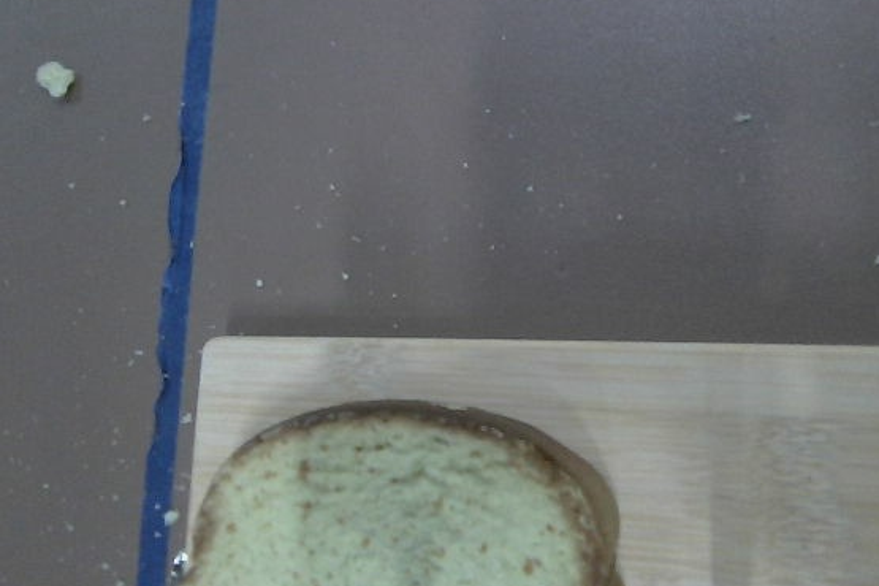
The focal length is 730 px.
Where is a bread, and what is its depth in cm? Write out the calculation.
Position in the image: (452, 528)
Edges: (197, 524), (618, 524)
Size in the image = 618 − 197 = 421 px
Physical size ≈ 10.3 cm
Depth = focal length × physical size / size in the image = 730 × 10.3 / 421 = 17.9 cm
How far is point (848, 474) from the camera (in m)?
0.169
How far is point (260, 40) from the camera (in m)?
0.239
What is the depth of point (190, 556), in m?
0.180
